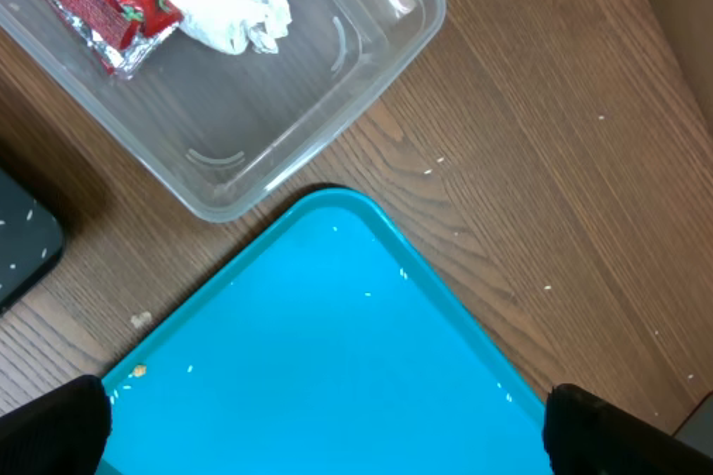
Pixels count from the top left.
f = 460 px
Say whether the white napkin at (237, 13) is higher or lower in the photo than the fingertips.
In the photo, the white napkin at (237, 13) appears higher than the fingertips.
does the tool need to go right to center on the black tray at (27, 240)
No
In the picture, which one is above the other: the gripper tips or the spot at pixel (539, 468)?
In the picture, the gripper tips are above the spot at pixel (539, 468).
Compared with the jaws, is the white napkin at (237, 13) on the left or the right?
It's left for the white napkin at (237, 13).
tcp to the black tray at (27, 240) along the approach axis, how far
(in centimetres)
19.7 cm or so.
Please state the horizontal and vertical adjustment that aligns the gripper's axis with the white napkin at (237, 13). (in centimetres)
It's 5.6 cm left and 7.4 cm up in the gripper's frame.
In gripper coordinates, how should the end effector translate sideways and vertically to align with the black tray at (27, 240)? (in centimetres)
The sideways and vertical offset from the gripper's axis to the black tray at (27, 240) is 19.8 cm left and 5.9 cm down.
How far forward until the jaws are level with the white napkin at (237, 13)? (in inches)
9.4 in or so.
